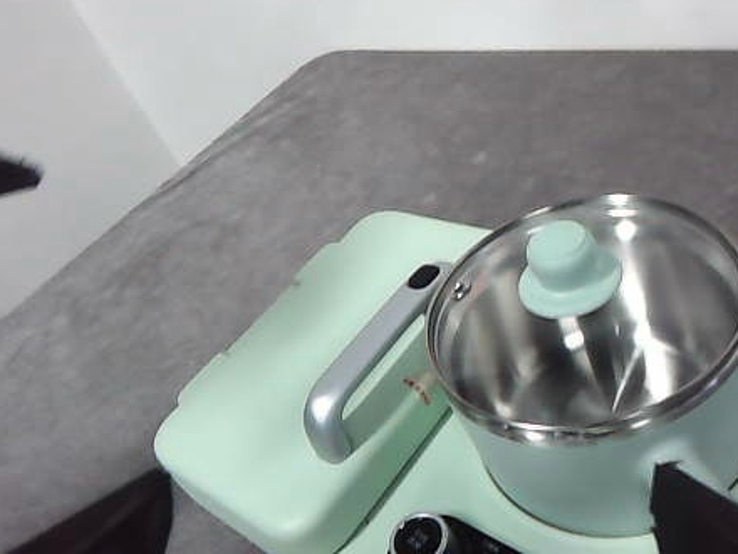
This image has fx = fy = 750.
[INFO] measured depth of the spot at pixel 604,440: 0.312 m
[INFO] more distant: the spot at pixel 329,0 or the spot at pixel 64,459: the spot at pixel 329,0
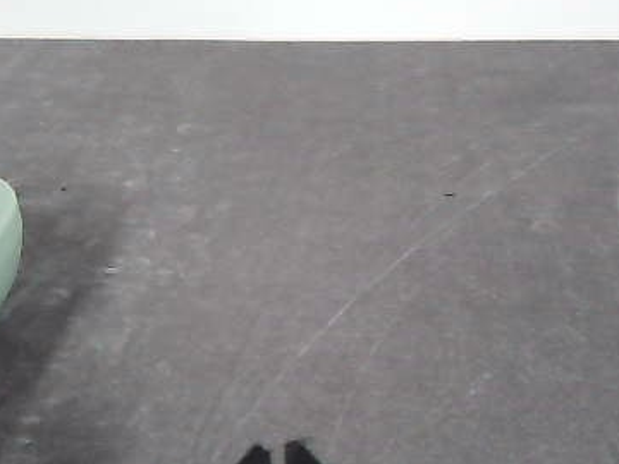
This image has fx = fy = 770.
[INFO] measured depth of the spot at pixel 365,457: 0.277 m
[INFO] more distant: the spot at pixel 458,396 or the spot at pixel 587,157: the spot at pixel 587,157
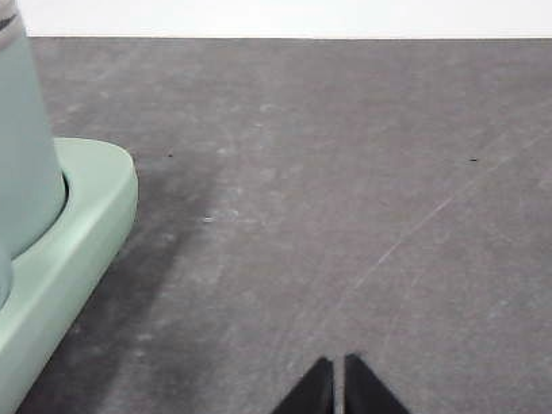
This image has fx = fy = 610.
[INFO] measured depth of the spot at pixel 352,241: 0.362 m
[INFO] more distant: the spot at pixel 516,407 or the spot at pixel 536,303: the spot at pixel 536,303
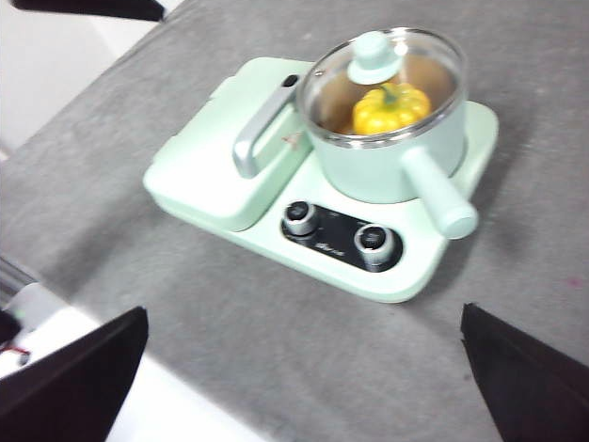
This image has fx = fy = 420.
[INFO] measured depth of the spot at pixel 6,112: 1.361 m
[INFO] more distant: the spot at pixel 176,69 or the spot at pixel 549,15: the spot at pixel 176,69
